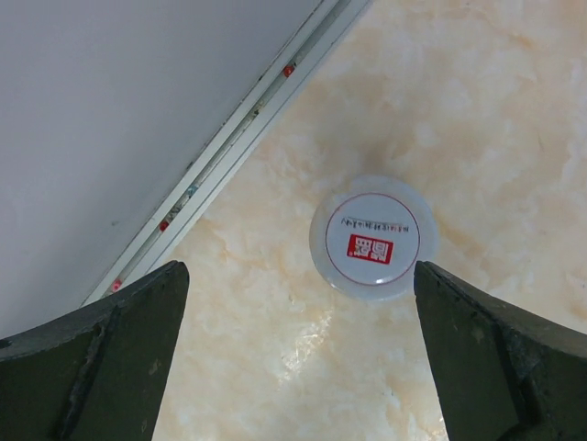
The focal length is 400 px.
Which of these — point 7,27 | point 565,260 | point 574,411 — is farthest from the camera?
point 565,260

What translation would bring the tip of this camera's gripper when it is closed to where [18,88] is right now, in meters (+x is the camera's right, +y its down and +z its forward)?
(-0.118, -0.075, 0.018)

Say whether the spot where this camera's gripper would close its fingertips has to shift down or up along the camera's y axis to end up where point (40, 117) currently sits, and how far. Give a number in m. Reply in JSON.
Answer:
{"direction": "up", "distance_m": 0.068}

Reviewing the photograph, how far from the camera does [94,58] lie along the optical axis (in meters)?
0.19

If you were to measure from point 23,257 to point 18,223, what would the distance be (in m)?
0.04

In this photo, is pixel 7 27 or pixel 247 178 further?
pixel 247 178

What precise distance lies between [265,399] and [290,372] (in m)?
0.03

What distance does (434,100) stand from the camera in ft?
0.88

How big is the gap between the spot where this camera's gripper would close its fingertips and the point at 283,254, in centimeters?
14.7

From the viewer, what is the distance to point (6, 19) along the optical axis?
0.472 feet

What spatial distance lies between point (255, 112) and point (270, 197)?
2.74 inches

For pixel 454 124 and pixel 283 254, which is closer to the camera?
pixel 454 124

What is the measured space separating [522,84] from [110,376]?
0.28m

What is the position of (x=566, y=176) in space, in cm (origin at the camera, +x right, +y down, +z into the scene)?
(17.9, -2.9, 25.5)

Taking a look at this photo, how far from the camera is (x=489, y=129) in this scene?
26.3 cm

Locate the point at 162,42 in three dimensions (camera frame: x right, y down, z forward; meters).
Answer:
(-0.070, -0.096, 0.213)

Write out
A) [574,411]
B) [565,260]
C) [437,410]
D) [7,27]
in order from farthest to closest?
[437,410], [565,260], [7,27], [574,411]

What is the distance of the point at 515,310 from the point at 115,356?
0.317 ft

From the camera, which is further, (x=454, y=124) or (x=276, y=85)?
(x=276, y=85)

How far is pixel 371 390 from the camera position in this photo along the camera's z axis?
28.7 centimetres

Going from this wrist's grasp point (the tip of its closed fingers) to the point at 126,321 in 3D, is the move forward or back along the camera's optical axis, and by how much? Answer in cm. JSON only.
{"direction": "back", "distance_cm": 5.2}

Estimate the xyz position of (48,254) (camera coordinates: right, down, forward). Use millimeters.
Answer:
(-170, 23, 274)

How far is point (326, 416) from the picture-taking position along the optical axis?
0.29 metres

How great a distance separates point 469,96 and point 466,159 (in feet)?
0.14

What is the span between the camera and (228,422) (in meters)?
0.31

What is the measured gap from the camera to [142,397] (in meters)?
0.11

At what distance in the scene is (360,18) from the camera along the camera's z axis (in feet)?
0.91
